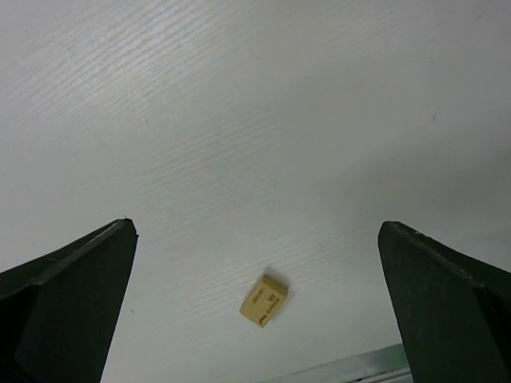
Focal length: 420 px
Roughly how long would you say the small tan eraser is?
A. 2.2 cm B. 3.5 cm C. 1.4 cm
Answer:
B. 3.5 cm
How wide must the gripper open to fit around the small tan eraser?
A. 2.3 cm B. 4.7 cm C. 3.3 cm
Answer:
A. 2.3 cm
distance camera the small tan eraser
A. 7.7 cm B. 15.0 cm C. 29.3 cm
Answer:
C. 29.3 cm
